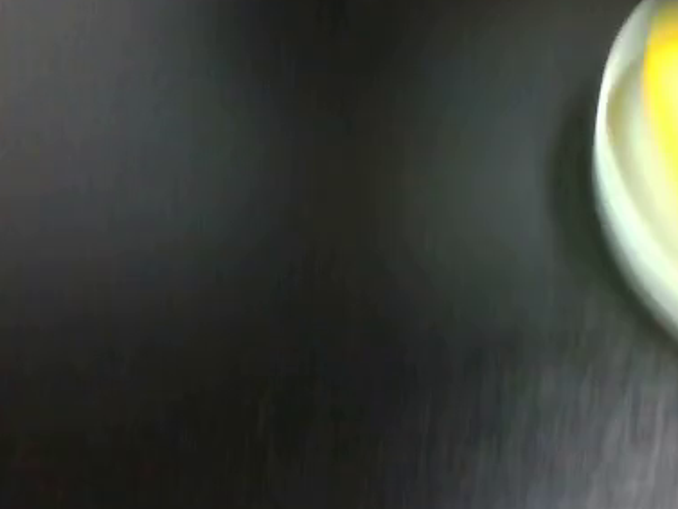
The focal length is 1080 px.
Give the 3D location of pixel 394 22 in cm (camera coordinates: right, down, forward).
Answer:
(2.1, -8.6, 39.9)

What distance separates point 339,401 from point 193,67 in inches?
5.10

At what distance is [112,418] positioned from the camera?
1.071ft

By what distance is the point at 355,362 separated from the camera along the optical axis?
34.1 centimetres

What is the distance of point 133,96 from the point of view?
37.3cm

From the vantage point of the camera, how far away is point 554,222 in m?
0.37

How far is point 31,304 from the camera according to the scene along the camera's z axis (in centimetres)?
33.8

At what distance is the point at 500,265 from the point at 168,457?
4.88 inches

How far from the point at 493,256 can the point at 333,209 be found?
0.184 ft

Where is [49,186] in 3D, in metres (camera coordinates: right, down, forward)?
(-0.092, -0.022, 0.356)

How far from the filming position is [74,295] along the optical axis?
0.34 metres

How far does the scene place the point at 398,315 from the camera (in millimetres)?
349

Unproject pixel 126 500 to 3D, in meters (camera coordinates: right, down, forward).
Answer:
(-0.060, 0.071, 0.317)

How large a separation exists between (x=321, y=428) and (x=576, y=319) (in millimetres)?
93

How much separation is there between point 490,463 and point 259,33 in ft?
0.56

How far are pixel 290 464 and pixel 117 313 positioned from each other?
0.07 metres

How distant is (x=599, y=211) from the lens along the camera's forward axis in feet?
1.23

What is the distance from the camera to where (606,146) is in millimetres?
384
